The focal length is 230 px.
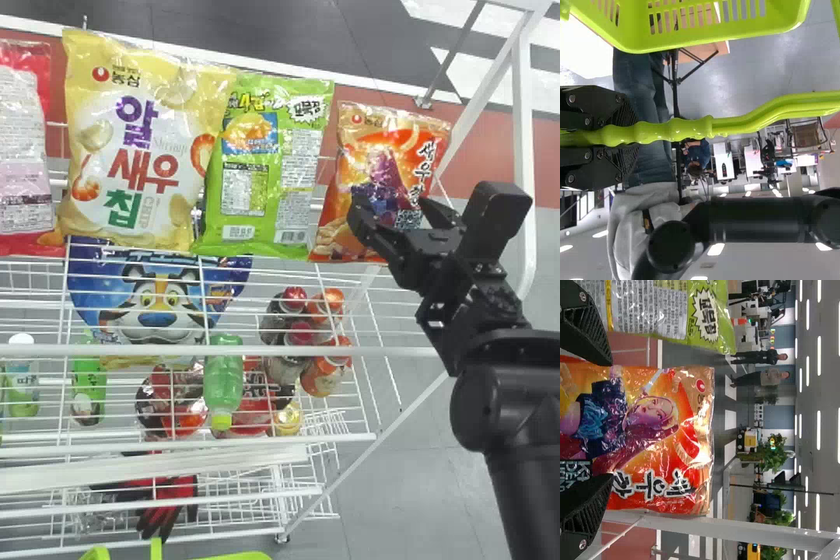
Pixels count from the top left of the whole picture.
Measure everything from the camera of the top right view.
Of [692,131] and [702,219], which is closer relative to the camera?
[692,131]

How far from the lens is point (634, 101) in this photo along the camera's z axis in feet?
3.883

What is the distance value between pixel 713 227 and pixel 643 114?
35.57 inches

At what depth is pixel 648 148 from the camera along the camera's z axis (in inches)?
48.60

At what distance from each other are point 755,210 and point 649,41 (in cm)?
33.8

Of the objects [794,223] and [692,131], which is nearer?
[692,131]

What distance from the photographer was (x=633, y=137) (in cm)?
17.3

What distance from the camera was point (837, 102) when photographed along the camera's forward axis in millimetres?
169

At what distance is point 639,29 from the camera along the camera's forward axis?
0.388 meters

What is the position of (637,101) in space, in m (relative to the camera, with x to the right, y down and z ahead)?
(-0.313, -0.195, 1.188)

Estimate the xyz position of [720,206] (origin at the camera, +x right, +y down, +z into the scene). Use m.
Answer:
(0.036, 0.116, 0.397)

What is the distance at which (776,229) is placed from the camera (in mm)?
368

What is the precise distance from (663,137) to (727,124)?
51 millimetres

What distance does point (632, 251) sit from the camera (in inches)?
40.85

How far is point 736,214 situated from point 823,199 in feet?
0.478

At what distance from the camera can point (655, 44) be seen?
38.8cm

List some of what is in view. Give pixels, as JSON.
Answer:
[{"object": "basket", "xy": [689, 29]}]
